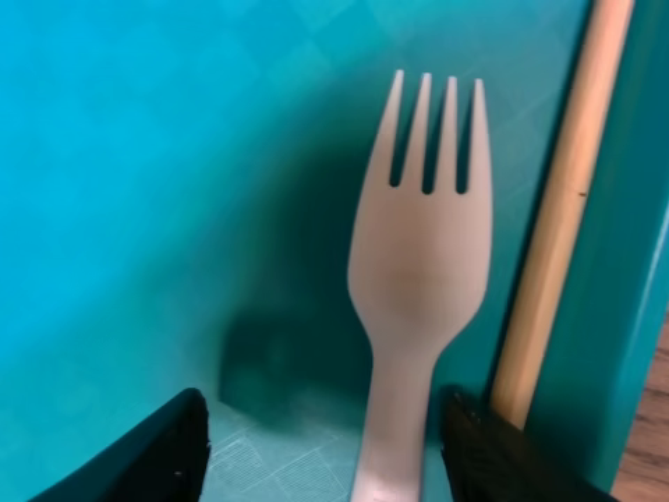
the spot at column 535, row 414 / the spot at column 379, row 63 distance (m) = 0.08
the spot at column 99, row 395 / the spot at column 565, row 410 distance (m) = 0.10
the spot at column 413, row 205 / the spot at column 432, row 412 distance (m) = 0.05
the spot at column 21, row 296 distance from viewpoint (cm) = 11
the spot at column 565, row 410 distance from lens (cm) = 9
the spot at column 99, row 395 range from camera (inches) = 4
